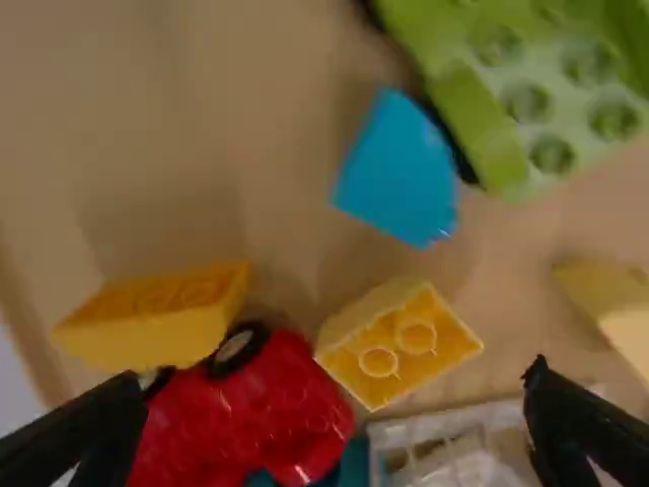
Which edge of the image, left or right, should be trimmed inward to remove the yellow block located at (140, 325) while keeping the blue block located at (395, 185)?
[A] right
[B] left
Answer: B
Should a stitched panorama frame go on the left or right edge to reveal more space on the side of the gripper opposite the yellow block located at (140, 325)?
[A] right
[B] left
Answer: A
